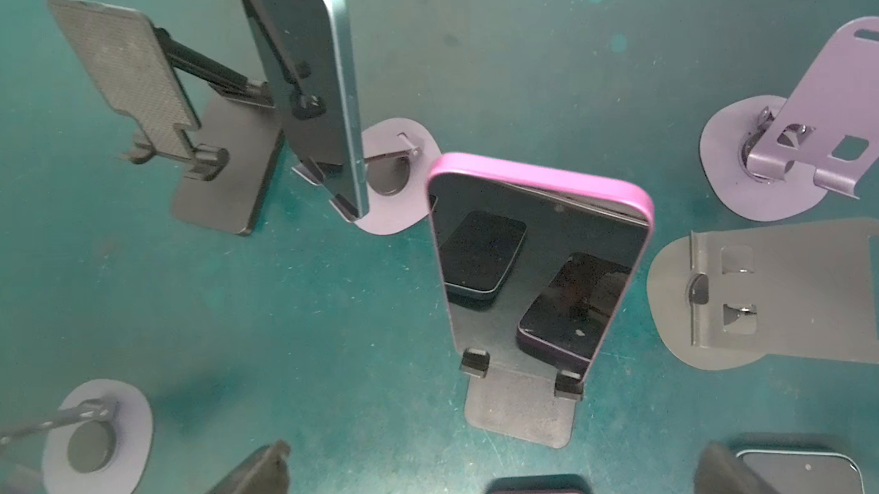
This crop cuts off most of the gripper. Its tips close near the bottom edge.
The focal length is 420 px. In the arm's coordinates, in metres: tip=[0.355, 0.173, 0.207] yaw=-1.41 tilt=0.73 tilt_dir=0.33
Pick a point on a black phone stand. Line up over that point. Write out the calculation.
Black phone stand: at (519, 416)
Going straight down, the gripper lands at: (528, 386)
Gap right in the image: about -0.006 m
Gap up in the image: about -0.017 m
Image right, in the arm's axes = (cos(yaw), sin(yaw)) = (cos(-1.41), sin(-1.41)) = (0.160, -0.987)
Image up, in the arm's axes = (-sin(yaw), cos(yaw)) = (0.987, 0.160)
Move = gap right * image right + gap up * image up = -0.006 * (0.160, -0.987) + (-0.017) * (0.987, 0.160) = (-0.018, 0.003) m
Target = tip + move = (0.355, 0.173) + (-0.018, 0.003) = (0.337, 0.176) m
Length of the move = sqrt((-0.018)^2 + 0.003^2) = 0.018 m
Already lined up (within 0.02 m)? 0.018 < 0.02, so yes
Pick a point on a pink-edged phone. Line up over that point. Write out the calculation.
Pink-edged phone: at (539, 271)
Going straight down, the gripper lands at: (528, 386)
Gap right in the image: about 0.012 m
Gap up in the image: about 0.049 m
Image right, in the arm's axes = (cos(yaw), sin(yaw)) = (cos(-1.41), sin(-1.41)) = (0.160, -0.987)
Image up, in the arm's axes = (-sin(yaw), cos(yaw)) = (0.987, 0.160)
Move = gap right * image right + gap up * image up = 0.012 * (0.160, -0.987) + 0.049 * (0.987, 0.160) = (0.050, -0.004) m
Target = tip + move = (0.355, 0.173) + (0.050, -0.004) = (0.405, 0.169) m
Length of the move = sqrt(0.050^2 + (-0.004)^2) = 0.050 m
Already lined up (within 0.02 m)? 0.050 >= 0.02, so no
